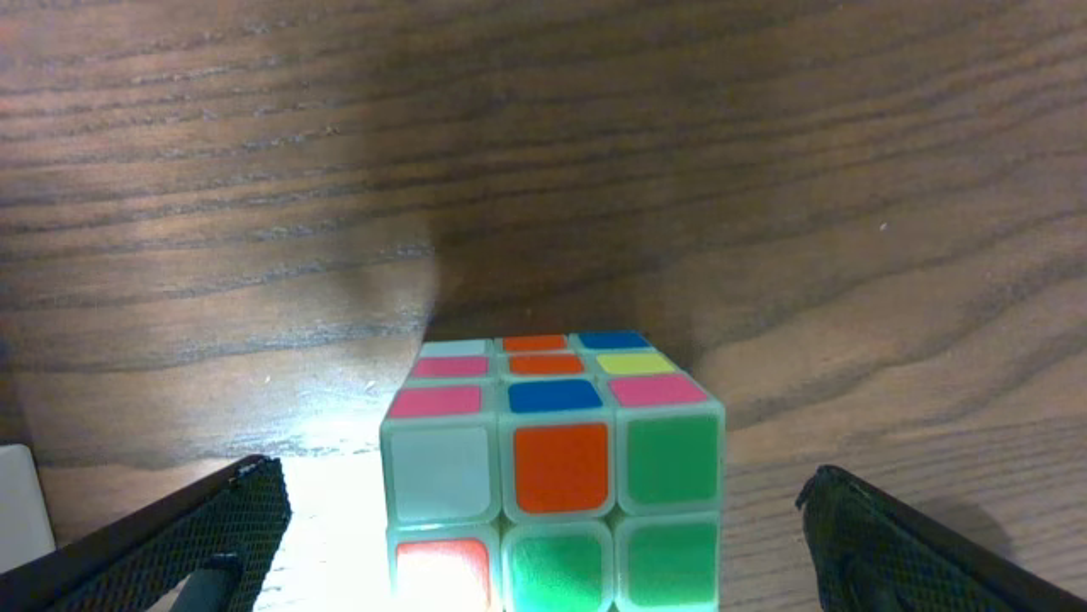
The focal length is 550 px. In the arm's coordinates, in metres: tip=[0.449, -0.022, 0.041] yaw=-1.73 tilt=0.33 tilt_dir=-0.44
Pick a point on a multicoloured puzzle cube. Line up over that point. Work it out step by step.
Multicoloured puzzle cube: pixel (552, 432)
Where the gripper would land: (537, 506)
Offset right in the image ≈ 0.003 m
Offset up in the image ≈ 0.015 m
Image right, in the arm's axes = (cos(yaw), sin(yaw)) = (cos(-1.73), sin(-1.73)) = (-0.159, -0.987)
Image up, in the arm's axes = (-sin(yaw), cos(yaw)) = (0.987, -0.159)
Move = offset right × image right + offset up × image up = 0.003 × (-0.159, -0.987) + 0.015 × (0.987, -0.159) = (0.014, -0.005) m
New position = tip + move = (0.449, -0.022) + (0.014, -0.005) = (0.463, -0.027) m
Length of the move = √(0.014² + (-0.005)²) = 0.015 m
Lined up before moving (within 0.02 m)? 0.015 < 0.02, so yes
